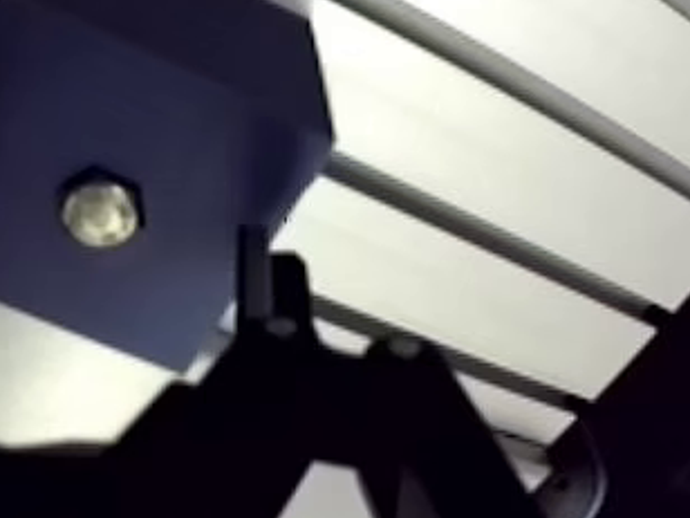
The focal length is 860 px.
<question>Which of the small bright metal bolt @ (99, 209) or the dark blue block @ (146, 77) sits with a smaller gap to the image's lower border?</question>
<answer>the small bright metal bolt</answer>
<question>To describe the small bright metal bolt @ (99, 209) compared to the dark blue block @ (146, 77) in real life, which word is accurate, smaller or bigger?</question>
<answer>smaller</answer>
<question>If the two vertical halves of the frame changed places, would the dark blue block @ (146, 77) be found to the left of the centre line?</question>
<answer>no</answer>
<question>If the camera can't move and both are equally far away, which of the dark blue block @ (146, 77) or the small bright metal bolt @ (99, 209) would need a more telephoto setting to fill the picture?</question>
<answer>the small bright metal bolt</answer>
